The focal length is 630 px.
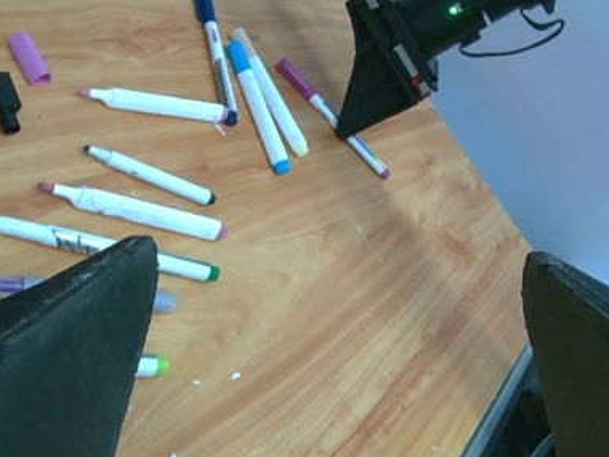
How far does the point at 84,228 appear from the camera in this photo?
33.4 cm

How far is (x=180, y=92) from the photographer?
0.44 meters

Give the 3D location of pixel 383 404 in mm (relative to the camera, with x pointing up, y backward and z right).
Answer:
(-116, -422, 53)

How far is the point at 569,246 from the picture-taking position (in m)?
0.77

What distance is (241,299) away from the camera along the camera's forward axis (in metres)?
0.38

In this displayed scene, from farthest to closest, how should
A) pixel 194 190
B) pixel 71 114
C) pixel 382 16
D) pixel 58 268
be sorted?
1. pixel 382 16
2. pixel 194 190
3. pixel 71 114
4. pixel 58 268

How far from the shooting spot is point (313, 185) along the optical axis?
1.619 feet

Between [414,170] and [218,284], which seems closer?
[218,284]

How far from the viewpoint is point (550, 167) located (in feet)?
2.48

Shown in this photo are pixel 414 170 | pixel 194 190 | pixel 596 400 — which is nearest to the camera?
pixel 596 400

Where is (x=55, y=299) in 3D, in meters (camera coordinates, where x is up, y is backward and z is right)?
(-0.012, -0.107, -0.041)

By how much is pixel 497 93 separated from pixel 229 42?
1.293 ft

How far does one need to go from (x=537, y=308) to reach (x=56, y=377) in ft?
0.32

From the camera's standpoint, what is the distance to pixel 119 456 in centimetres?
28.9

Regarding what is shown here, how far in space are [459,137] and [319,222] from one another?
1.311 feet

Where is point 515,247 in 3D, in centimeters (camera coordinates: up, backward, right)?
(-2.1, -69.9, 23.8)

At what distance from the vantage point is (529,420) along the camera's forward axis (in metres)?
0.51

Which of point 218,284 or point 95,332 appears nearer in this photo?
point 95,332

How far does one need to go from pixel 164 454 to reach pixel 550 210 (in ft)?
2.01

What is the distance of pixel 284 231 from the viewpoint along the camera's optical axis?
0.44m

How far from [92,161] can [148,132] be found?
0.05 meters

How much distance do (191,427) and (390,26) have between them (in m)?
0.32

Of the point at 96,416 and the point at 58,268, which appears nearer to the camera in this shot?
the point at 96,416
